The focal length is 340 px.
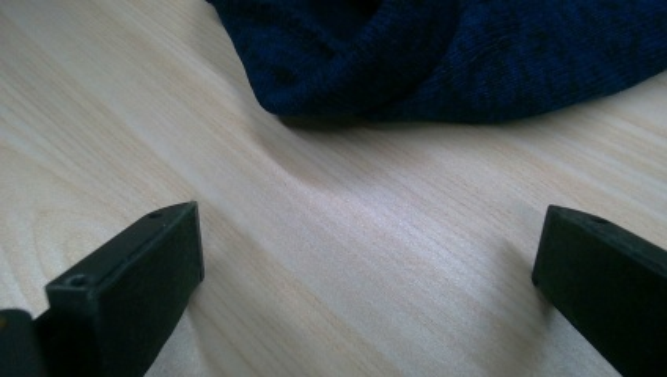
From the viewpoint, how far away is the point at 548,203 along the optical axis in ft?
0.358

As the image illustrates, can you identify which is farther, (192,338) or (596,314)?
(192,338)

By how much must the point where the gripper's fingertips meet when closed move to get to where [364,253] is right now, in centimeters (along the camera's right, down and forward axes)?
(0.1, 1.1, -0.9)

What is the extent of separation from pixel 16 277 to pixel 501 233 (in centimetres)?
14.8

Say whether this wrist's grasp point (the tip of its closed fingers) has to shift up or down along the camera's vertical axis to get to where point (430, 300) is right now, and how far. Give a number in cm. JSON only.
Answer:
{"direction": "down", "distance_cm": 2.4}

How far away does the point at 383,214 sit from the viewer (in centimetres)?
10.9

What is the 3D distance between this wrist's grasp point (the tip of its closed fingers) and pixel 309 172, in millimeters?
22

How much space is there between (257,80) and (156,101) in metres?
0.041

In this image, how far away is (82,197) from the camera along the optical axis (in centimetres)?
11.3

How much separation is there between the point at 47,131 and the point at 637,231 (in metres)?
0.203

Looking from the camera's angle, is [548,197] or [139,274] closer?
[139,274]

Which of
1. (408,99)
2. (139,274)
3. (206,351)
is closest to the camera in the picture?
(139,274)

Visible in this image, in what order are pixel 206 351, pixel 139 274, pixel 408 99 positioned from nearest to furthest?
pixel 139 274, pixel 206 351, pixel 408 99

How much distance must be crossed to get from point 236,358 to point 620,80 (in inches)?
6.36

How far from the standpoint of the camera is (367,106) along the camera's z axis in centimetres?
11.2

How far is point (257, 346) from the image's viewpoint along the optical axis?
0.093 metres

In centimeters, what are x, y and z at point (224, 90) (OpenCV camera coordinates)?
(-4.1, -3.8, 13.1)

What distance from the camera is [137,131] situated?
0.406 ft

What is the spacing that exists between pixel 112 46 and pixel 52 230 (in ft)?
0.265

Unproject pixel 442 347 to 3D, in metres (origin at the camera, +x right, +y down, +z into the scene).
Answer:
(0.030, 0.043, 0.092)

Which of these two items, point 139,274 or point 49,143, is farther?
point 49,143

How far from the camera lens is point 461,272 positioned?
0.101m

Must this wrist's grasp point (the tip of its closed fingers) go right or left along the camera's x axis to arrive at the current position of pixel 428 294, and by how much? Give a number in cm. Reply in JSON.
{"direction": "right", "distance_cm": 1.9}

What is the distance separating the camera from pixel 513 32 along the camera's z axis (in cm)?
11.5

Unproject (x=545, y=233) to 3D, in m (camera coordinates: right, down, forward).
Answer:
(0.052, 0.011, 0.083)

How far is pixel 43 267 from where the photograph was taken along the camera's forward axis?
0.103 meters

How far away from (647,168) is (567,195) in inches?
1.19
